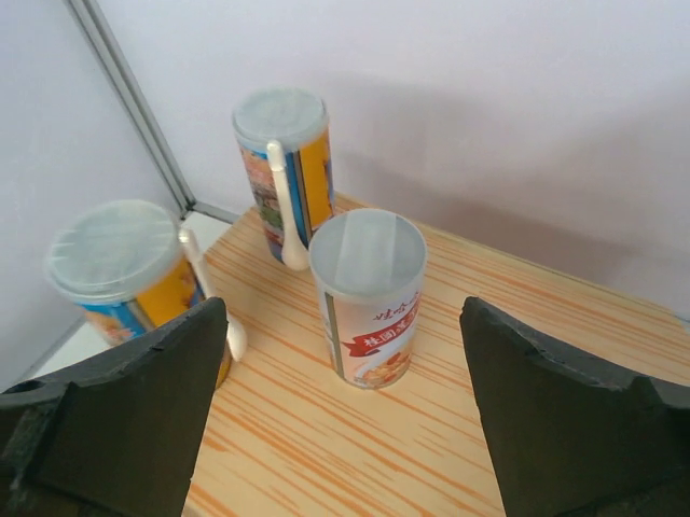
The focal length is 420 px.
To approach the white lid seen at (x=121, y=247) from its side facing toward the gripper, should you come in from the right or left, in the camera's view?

right

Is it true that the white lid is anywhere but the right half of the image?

yes

